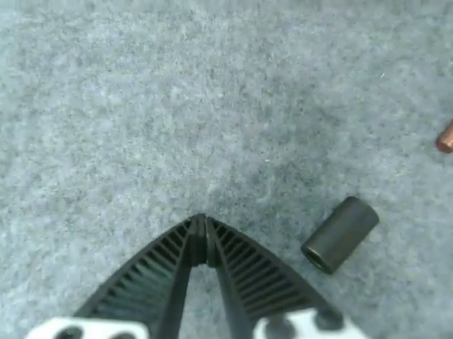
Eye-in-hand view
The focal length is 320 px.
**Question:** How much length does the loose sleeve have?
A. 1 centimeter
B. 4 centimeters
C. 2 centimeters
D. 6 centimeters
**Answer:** B

